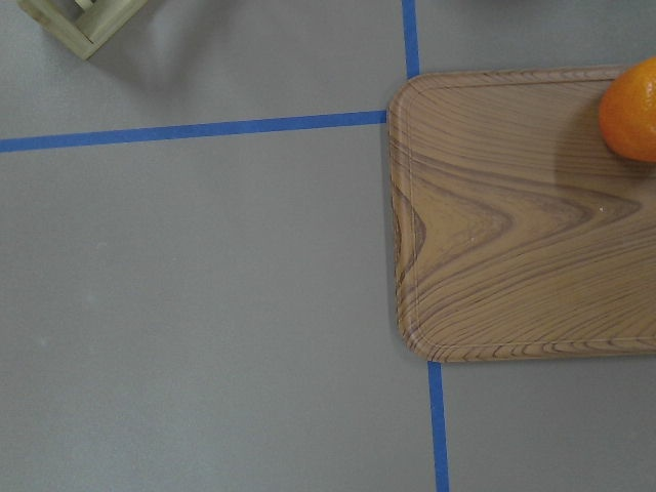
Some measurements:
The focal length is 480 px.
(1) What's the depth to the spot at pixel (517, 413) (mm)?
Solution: 361mm.
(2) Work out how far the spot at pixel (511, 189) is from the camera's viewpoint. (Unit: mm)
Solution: 351mm.
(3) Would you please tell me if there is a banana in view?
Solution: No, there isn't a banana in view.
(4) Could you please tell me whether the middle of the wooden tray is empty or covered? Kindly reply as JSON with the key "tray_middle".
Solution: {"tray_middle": "empty"}
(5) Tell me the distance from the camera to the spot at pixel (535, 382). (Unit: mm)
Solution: 361mm.
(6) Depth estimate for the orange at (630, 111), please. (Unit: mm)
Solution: 310mm.
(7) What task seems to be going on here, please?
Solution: Possibly moving fruit onto or off a tray
